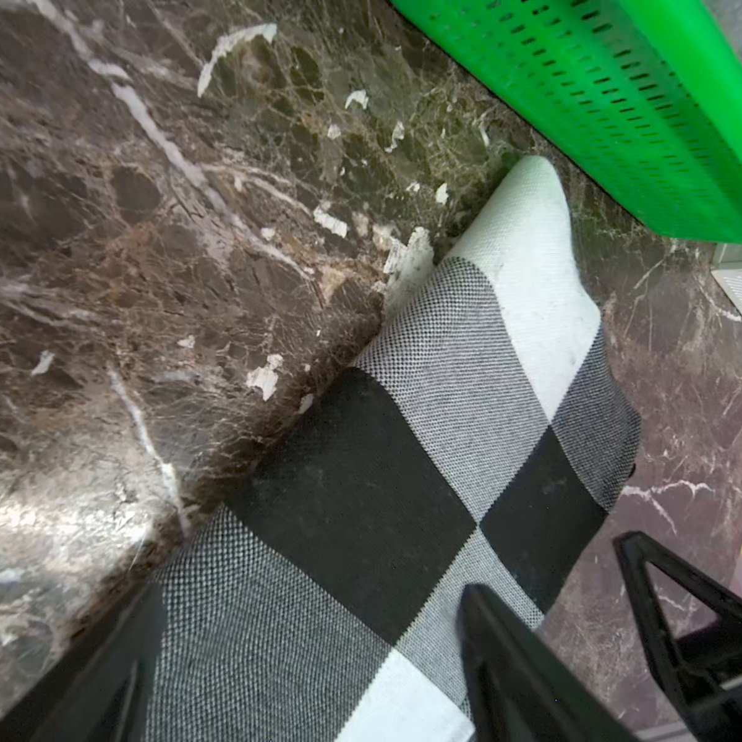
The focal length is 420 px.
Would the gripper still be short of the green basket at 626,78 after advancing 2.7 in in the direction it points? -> Yes
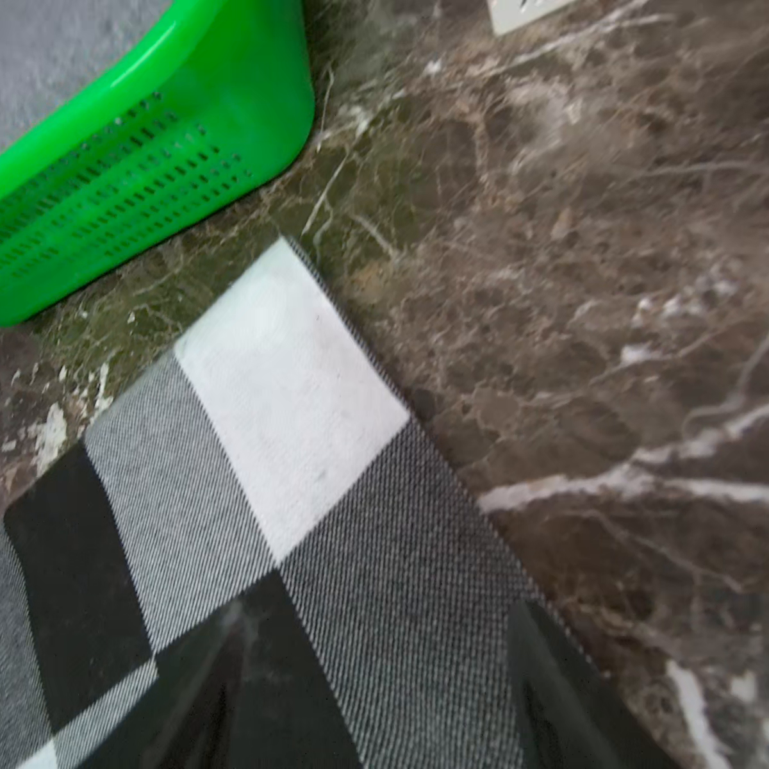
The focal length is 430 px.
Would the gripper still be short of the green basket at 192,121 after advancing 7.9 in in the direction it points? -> No
